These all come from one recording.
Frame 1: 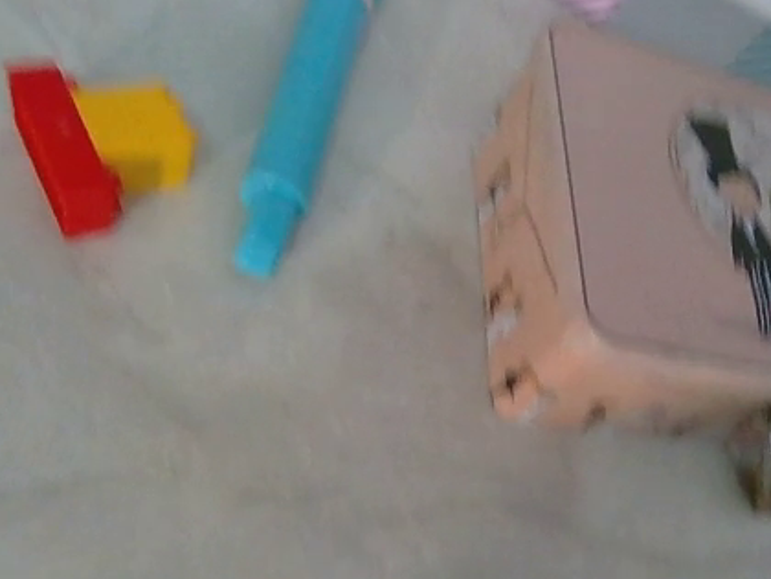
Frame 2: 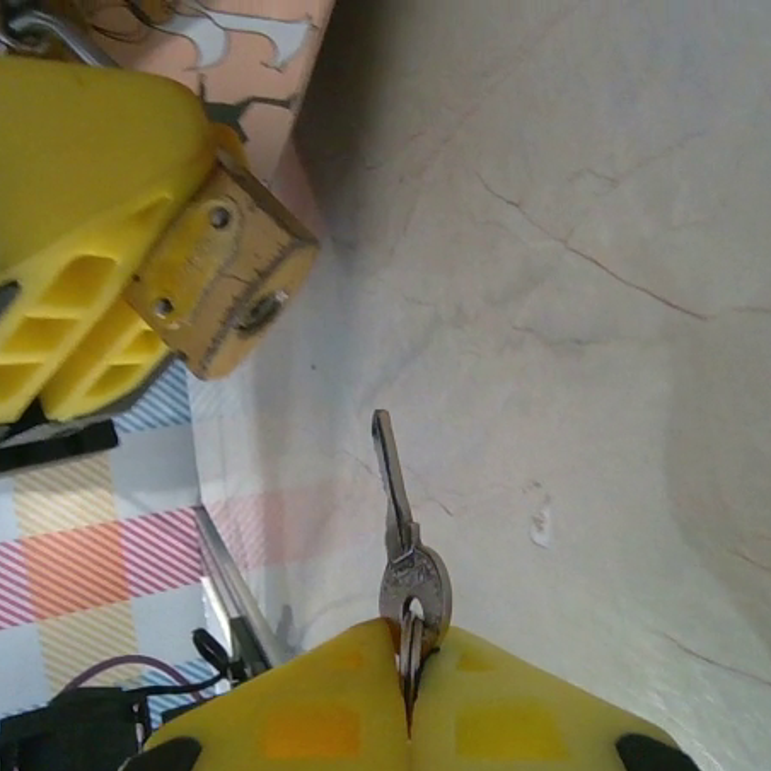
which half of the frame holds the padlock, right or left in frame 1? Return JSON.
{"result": "right"}

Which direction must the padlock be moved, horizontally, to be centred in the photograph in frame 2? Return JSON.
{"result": "right"}

